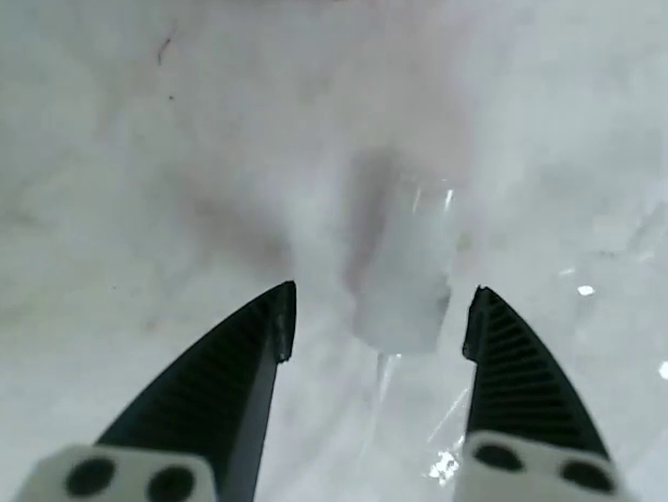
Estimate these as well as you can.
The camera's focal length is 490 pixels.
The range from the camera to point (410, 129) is 0.126 m.
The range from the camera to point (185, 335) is 0.141 m.
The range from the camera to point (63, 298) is 0.135 m.
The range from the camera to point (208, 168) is 0.126 m.
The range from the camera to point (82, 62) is 0.115 m.
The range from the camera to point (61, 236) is 0.129 m.
